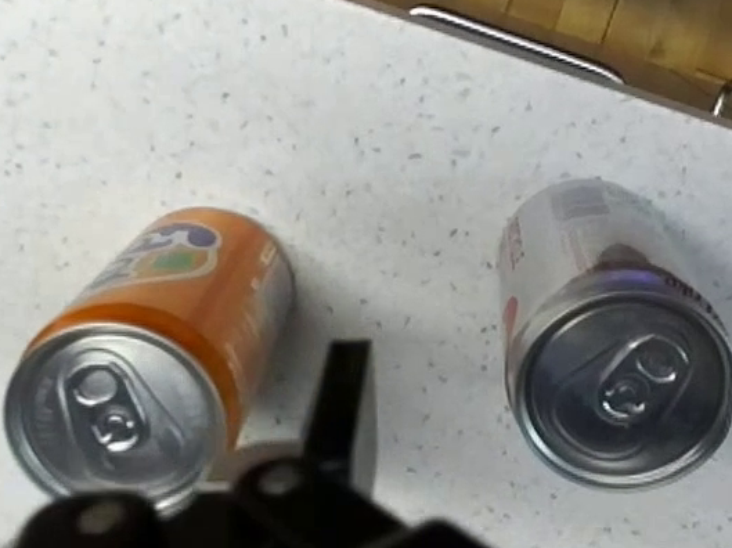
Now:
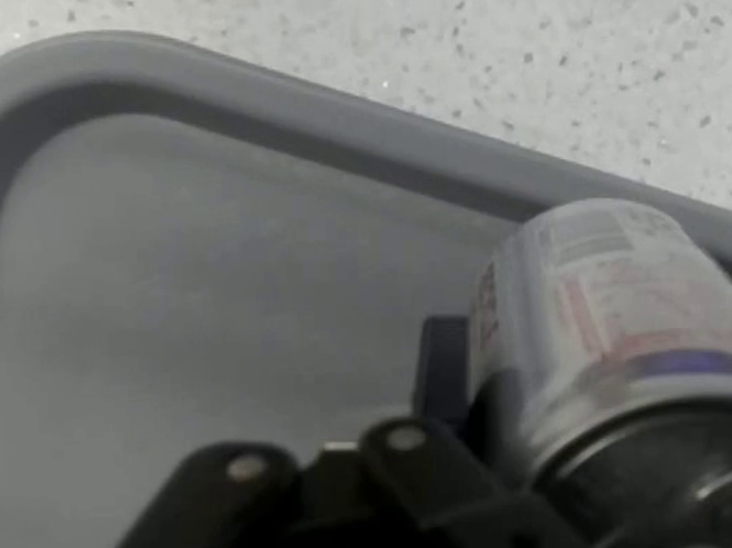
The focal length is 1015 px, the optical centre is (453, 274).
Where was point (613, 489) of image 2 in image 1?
moved
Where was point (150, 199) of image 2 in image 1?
out of view
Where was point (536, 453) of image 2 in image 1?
moved
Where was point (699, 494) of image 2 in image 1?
moved
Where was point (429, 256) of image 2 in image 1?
out of view
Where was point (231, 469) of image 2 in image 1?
on the gripper
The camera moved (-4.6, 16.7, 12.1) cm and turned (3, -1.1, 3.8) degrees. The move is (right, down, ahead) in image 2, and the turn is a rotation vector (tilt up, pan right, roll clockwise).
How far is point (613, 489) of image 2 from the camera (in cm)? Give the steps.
Match in image 1: it moved, so can't triangulate
Depth ~ 12.8 cm
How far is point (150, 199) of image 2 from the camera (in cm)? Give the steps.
Match in image 1: out of view, so can't triangulate
Depth ~ 25.2 cm
